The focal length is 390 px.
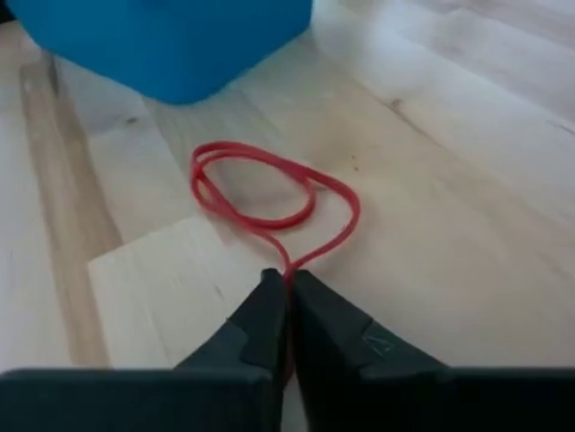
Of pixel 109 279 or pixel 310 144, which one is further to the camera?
pixel 310 144

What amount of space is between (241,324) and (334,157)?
0.08 metres

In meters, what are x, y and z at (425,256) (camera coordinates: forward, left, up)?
(0.111, -0.038, -0.011)

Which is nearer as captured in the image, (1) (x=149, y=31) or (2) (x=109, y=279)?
(2) (x=109, y=279)

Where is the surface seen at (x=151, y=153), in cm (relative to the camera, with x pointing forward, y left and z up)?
(15.1, 5.4, 2.5)

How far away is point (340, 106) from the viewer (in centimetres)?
16.0

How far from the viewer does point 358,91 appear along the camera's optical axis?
0.540 ft

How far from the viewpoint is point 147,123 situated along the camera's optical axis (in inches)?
6.49

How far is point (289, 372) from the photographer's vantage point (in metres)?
0.09

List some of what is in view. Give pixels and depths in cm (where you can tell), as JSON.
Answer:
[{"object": "red rubber band", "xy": [273, 198]}, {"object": "blue basket", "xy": [165, 42], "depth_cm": 15.5}, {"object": "tabletop", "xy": [465, 180], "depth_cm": 12.8}]

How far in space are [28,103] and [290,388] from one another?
0.19 meters

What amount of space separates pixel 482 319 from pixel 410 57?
0.13 m

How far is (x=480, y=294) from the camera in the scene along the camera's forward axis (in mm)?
103

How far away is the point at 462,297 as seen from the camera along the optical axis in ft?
0.34

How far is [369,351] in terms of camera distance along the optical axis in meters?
0.07

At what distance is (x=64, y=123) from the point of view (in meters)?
0.17

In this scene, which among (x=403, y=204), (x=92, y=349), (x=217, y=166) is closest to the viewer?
(x=92, y=349)

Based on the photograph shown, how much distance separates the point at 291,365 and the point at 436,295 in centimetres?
4.1
